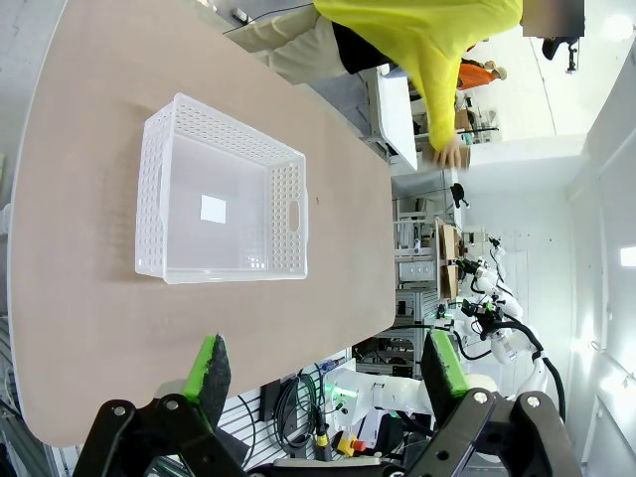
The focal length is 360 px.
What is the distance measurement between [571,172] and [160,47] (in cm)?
493.3

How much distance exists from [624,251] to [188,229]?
3970 mm

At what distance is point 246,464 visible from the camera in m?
0.728

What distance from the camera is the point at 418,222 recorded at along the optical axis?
13.167 feet

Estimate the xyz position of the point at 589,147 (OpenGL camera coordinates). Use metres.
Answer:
(3.326, 1.172, -3.388)

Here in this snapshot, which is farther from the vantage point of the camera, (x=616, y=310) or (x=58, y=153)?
(x=616, y=310)

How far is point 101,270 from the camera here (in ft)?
1.147

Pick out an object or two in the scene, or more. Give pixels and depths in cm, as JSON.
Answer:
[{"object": "basket", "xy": [221, 194], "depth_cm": 53.0}]

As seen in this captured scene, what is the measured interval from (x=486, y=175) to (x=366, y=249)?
398.2 centimetres

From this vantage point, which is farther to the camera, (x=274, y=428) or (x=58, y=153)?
(x=274, y=428)

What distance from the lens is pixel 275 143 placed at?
540 mm

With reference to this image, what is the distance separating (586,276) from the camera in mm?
3659

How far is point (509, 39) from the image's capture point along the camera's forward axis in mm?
3747

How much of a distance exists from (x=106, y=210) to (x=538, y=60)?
4.990 metres

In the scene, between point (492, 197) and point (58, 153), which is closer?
point (58, 153)

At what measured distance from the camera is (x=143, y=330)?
15.47 inches

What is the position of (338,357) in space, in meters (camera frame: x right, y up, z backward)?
(0.068, -0.374, -1.144)

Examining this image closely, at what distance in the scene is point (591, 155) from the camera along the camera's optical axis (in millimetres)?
3369
